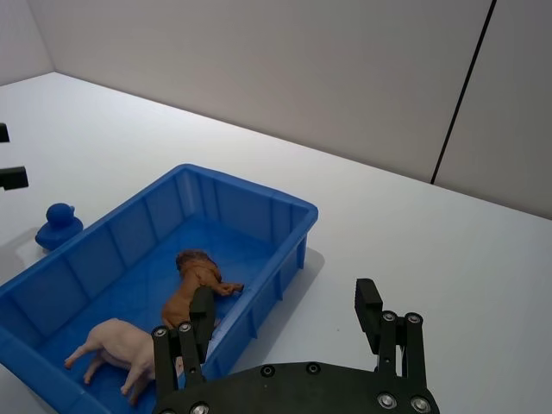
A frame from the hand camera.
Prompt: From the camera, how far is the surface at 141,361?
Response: 25.1 centimeters

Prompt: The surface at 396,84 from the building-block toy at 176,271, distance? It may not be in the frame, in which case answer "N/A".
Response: N/A

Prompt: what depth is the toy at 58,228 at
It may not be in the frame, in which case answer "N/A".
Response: 38.5 centimeters

